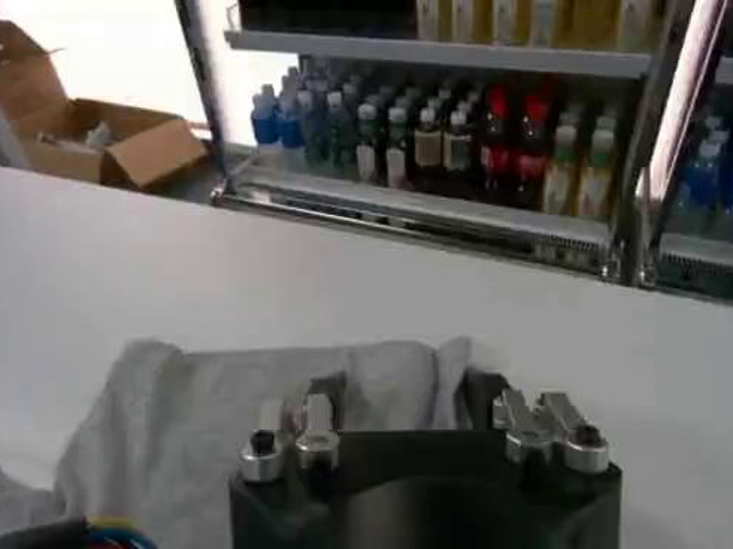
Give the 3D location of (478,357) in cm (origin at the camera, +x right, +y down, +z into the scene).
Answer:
(5.4, 4.0, 23.5)

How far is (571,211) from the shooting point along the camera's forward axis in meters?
1.021

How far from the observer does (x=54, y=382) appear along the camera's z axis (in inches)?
9.75

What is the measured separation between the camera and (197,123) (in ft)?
7.338

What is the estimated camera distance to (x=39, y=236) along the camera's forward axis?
360mm

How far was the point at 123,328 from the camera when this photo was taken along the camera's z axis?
275 mm

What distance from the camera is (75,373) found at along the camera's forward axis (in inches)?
9.92

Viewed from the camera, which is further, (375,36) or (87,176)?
(87,176)

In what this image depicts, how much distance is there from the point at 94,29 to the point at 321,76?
153.6 cm

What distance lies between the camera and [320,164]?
4.066ft

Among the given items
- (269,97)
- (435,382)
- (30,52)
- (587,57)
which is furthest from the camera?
(30,52)

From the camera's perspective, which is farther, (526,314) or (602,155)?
(602,155)

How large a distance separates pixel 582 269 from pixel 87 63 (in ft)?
7.833

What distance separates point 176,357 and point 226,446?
6.4 cm

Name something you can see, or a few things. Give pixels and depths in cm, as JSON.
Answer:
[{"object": "shirt", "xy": [288, 381], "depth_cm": 23.5}]

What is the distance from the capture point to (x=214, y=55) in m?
1.173

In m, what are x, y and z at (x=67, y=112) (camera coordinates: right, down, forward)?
(-1.384, -0.751, 2.382)

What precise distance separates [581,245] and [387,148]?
18.93 inches
